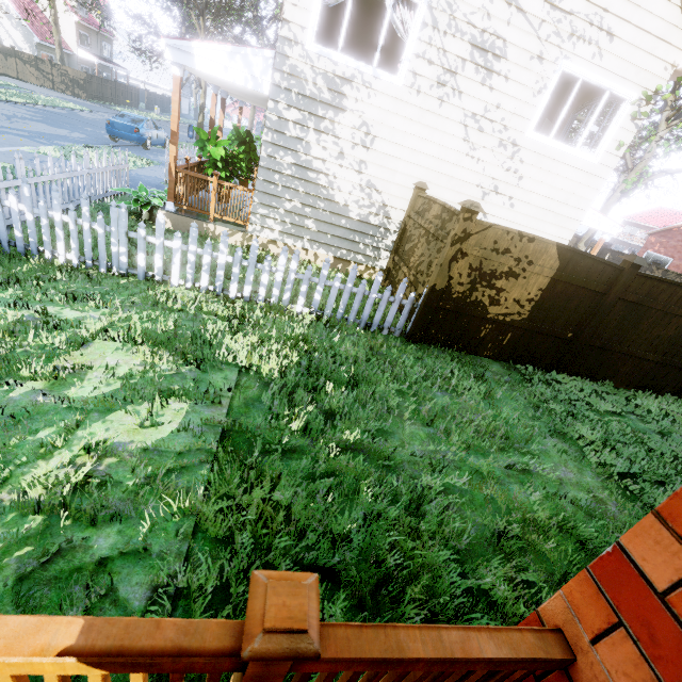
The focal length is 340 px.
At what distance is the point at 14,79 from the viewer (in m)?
29.6

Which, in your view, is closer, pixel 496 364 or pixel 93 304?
pixel 93 304

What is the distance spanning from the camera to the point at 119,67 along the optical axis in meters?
41.2

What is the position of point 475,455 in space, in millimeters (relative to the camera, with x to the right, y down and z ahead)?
(1643, 1396, 4156)

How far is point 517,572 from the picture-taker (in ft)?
9.33

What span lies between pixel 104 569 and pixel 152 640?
6.61 feet

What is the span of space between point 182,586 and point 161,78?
2782 inches

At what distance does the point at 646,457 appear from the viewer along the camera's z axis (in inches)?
204

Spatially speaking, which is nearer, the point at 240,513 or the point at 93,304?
the point at 240,513

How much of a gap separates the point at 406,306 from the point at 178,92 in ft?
20.4

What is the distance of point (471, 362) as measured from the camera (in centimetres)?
627

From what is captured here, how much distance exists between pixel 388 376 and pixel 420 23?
6762 mm

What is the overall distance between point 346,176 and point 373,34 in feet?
16.0

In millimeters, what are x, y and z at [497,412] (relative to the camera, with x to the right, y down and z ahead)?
(2328, 1073, 5086)

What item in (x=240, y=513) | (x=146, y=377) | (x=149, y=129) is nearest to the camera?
(x=240, y=513)

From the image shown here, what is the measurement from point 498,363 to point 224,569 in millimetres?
5966

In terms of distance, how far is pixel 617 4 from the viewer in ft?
21.6

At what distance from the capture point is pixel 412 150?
755cm

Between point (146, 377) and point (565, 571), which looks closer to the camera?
point (565, 571)

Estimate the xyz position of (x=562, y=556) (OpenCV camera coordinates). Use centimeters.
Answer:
(208, 203, 321)

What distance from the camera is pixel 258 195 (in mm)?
7734

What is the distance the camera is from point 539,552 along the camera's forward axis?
305 centimetres

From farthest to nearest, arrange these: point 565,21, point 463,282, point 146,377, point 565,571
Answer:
point 565,21
point 463,282
point 146,377
point 565,571
